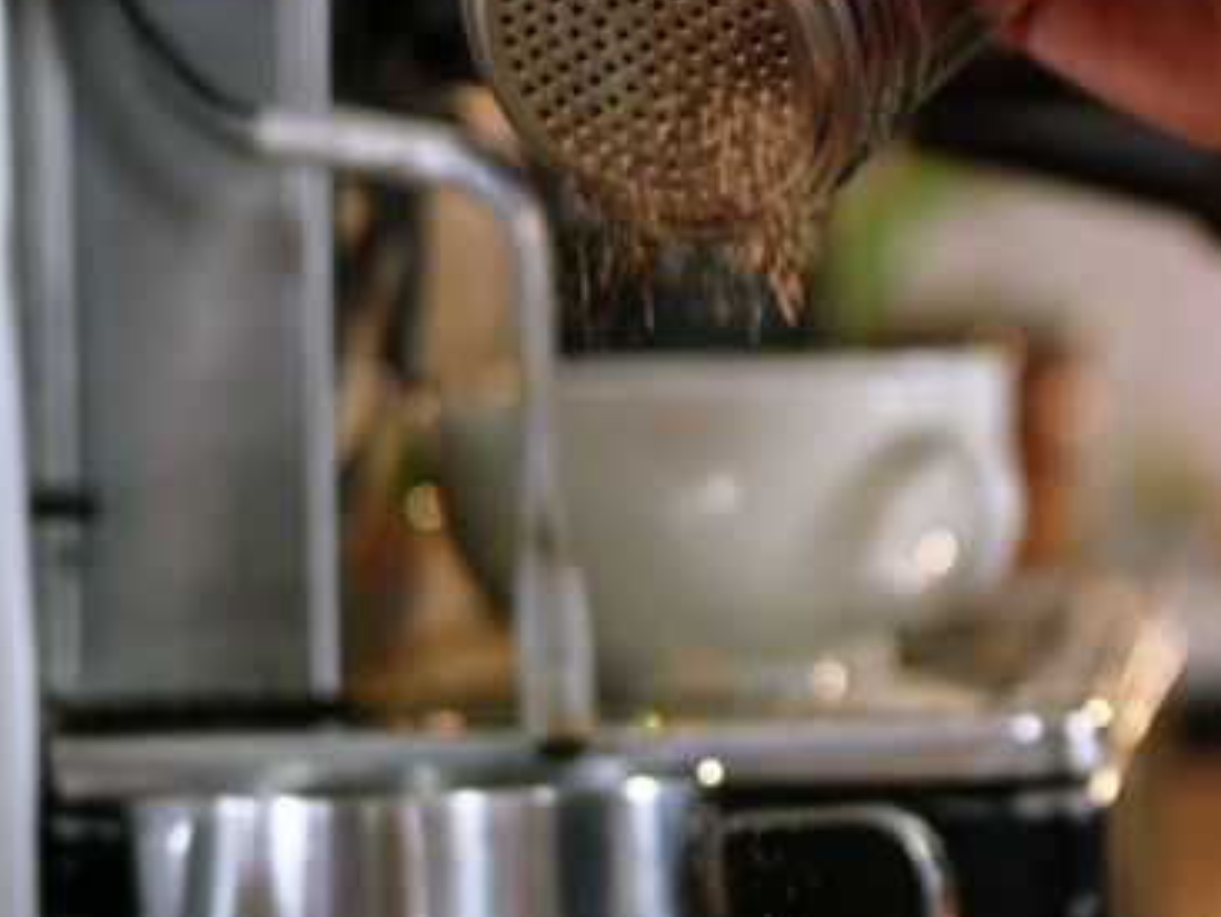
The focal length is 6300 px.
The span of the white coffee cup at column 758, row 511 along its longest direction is 0.105 m.
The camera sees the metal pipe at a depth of 1.056 m.
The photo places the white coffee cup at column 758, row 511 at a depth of 1.169 m.
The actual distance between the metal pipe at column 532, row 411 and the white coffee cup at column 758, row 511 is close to 0.119 m.
